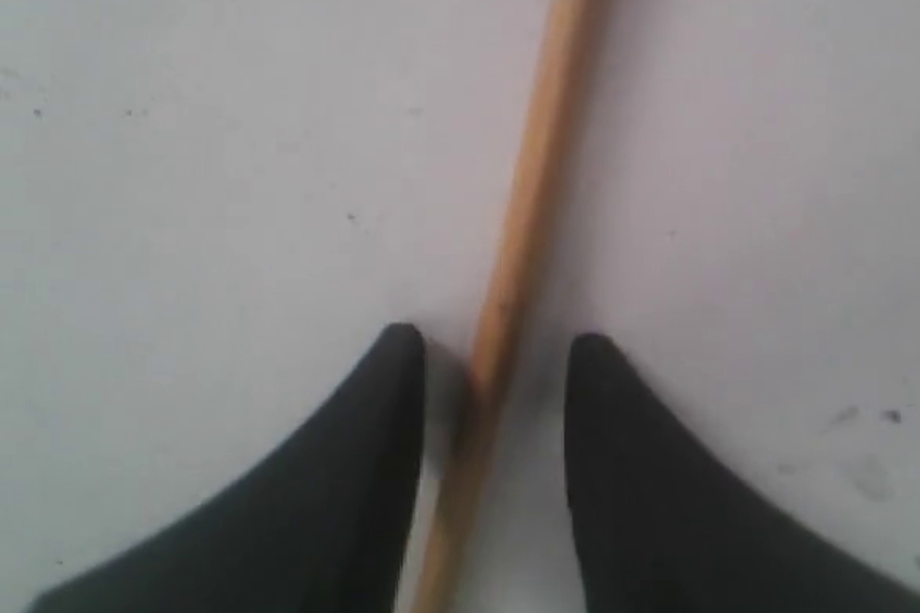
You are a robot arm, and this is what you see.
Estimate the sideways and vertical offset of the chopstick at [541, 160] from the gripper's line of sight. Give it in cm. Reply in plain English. Just 0.7 cm to the right and 3.9 cm up.
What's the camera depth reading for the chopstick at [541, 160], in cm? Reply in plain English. 11.7 cm.
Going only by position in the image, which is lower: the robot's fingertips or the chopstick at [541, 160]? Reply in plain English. In the image, the robot's fingertips appear lower than the chopstick at [541, 160].
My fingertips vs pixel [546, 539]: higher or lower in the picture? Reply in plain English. The fingertips are higher in the picture.
